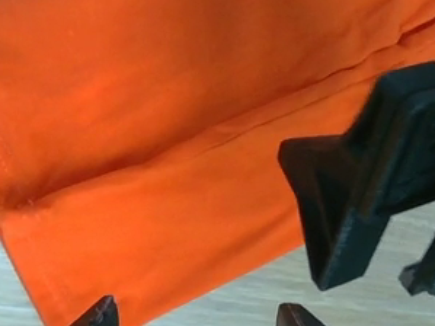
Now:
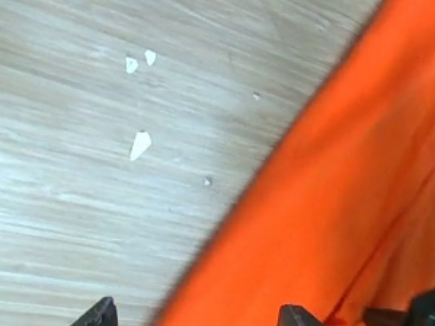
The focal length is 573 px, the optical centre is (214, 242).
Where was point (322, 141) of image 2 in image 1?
hidden
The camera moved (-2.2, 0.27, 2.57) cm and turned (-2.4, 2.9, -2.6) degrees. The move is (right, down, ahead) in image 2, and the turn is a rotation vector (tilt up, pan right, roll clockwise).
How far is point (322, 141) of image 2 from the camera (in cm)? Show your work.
Match in image 1: hidden, so can't triangulate
Estimated depth ≈ 34.1 cm
